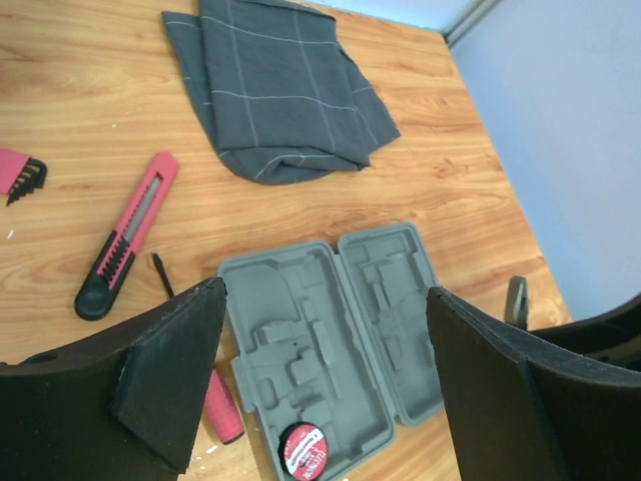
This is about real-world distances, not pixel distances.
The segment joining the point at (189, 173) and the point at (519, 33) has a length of 63 cm.
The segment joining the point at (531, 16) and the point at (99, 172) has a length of 71 cm.
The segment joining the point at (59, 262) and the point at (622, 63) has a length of 74 cm.
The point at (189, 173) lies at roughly 37 cm from the camera.
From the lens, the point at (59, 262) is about 29 cm away.
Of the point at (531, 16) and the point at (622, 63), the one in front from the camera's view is the point at (622, 63).
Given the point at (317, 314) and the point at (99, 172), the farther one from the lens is the point at (317, 314).
